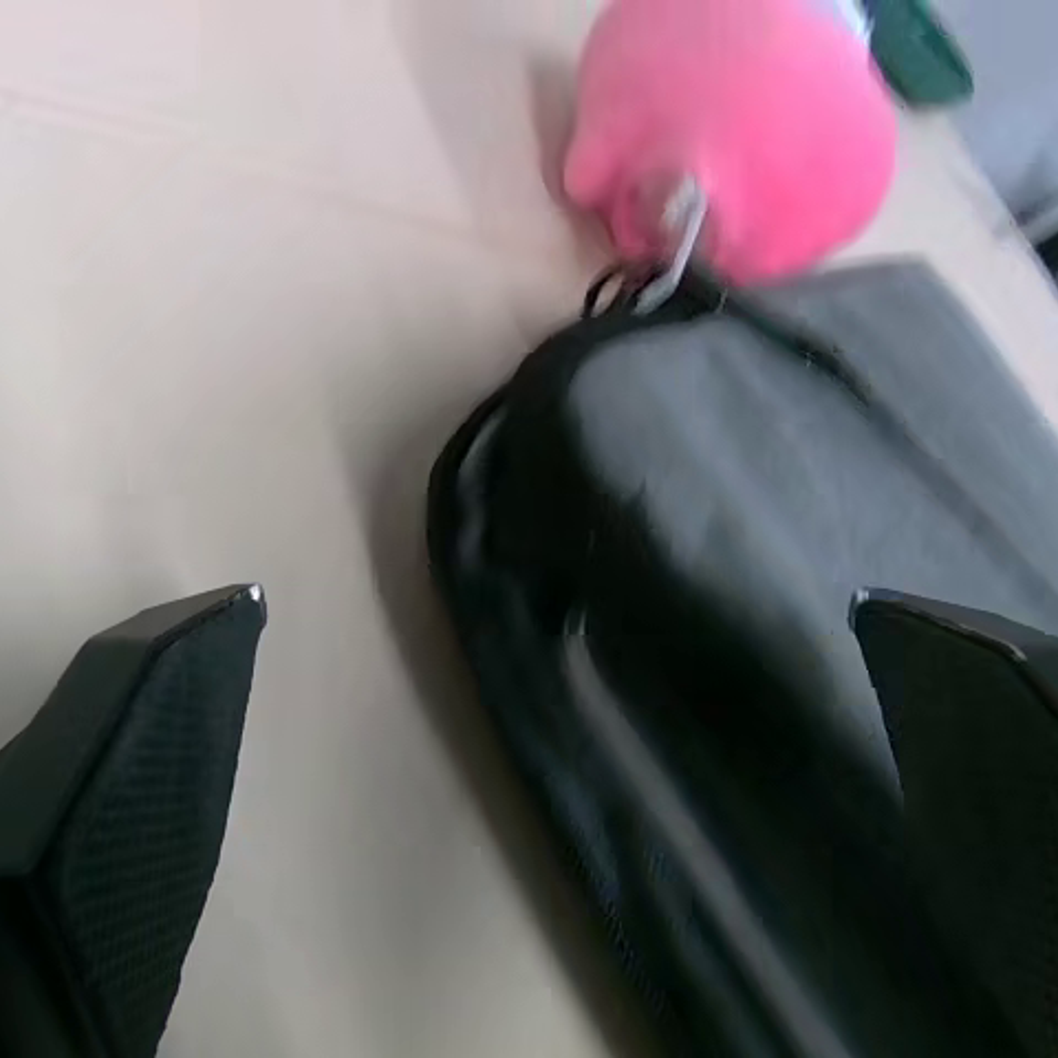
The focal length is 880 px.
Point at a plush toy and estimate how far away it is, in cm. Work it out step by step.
Position in the image: (768, 155)
Endpoints: (574, 142), (893, 142)
Apparent span = 893 - 574 = 319 px
Physical span ≈ 8.1 cm
Depth = focal length × physical span / apparent span = 880 × 8.1 / 319 = 22.3 cm
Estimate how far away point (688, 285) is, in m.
0.185
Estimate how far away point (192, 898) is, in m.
0.077
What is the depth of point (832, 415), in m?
0.180
